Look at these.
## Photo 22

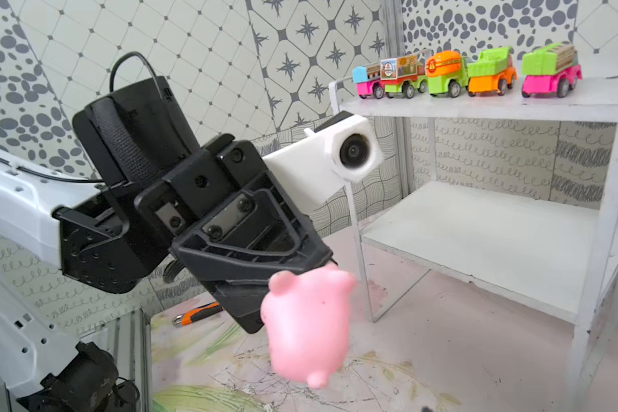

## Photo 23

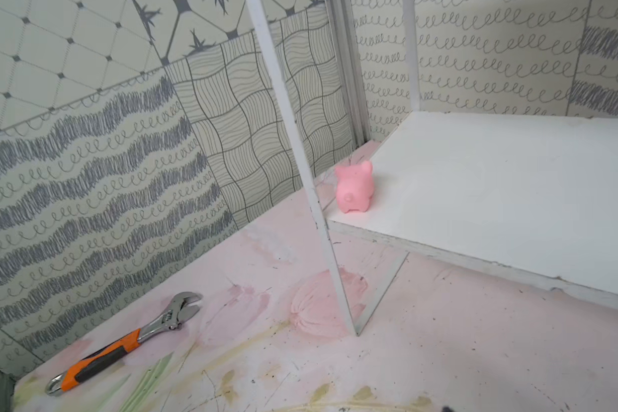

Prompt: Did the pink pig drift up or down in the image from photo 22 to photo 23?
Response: up

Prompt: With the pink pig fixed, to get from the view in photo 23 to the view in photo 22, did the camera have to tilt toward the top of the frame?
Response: yes

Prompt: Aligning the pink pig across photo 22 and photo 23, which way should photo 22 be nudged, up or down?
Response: up

